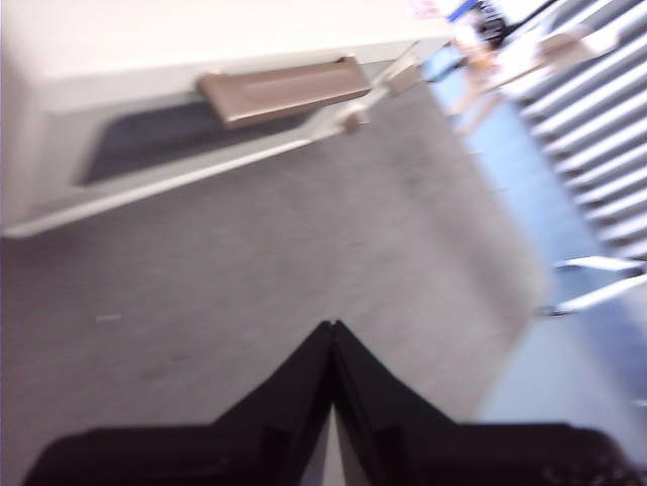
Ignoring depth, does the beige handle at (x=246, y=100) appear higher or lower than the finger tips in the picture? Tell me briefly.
The beige handle at (x=246, y=100) is higher in the picture.
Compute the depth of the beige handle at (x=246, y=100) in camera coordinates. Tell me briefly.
Depth: 10 in.
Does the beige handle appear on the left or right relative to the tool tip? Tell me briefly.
Left.
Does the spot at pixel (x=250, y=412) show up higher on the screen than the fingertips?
No.
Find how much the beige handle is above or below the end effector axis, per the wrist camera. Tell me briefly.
2 in up in the wrist view.
